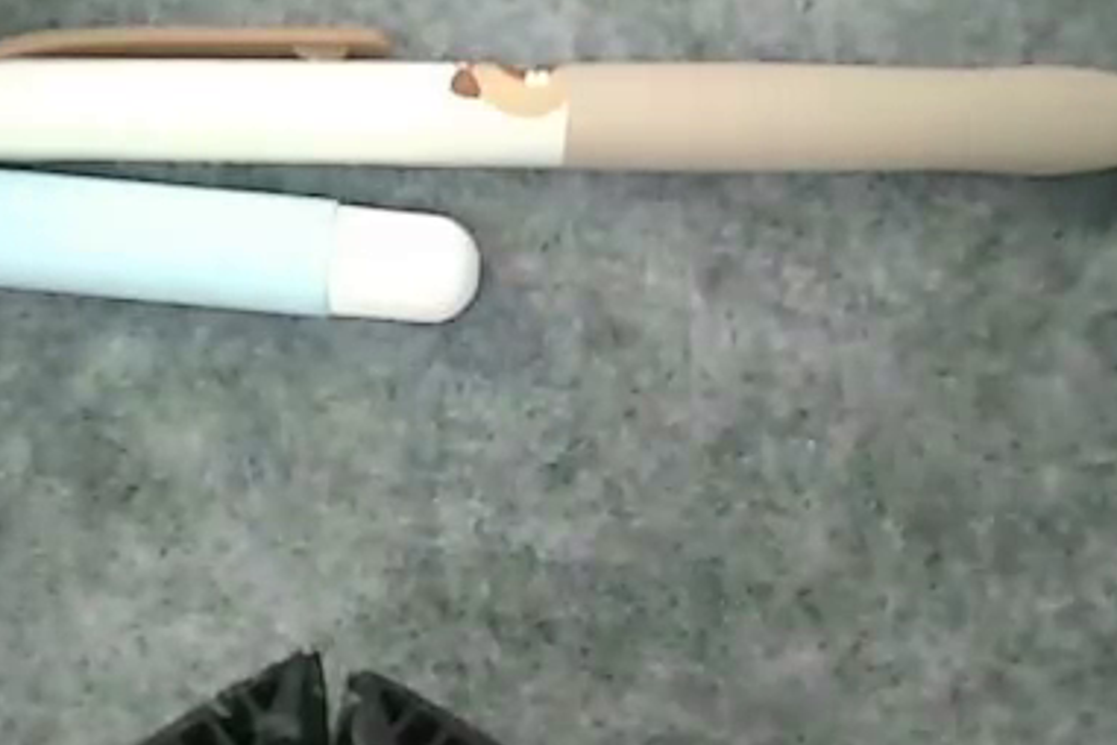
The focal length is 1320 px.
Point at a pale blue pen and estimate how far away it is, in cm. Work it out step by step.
Position in the image: (19, 230)
Endpoints: (148, 299), (159, 185)
Size in pixels = √((159 − 148)² + (299 − 185)²) = 115 px
Real size ≈ 1.2 cm
Depth = focal length × real size ÷ size in pixels = 1320 × 1.2 ÷ 115 = 13.8 cm
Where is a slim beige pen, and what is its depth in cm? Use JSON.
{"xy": [130, 92], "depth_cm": 14.1}
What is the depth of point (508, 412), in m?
0.14
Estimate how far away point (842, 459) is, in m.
0.14
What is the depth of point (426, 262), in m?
0.14
